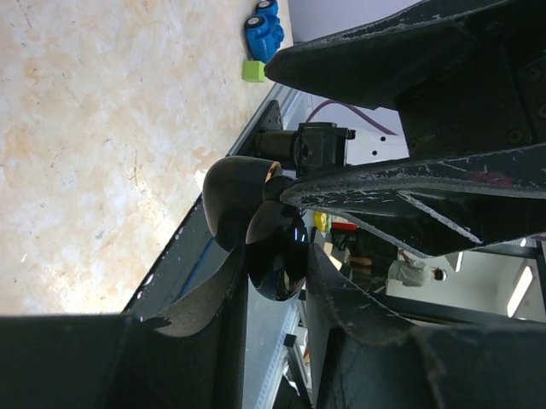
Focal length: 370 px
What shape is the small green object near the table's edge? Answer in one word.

Cube

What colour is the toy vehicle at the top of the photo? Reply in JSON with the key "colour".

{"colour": "blue"}

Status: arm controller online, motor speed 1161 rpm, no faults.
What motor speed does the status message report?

The reported motor speed is 1161 rpm.

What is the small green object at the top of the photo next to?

It is next to the toy vehicle.

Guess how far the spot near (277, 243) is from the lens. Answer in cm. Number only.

12.7

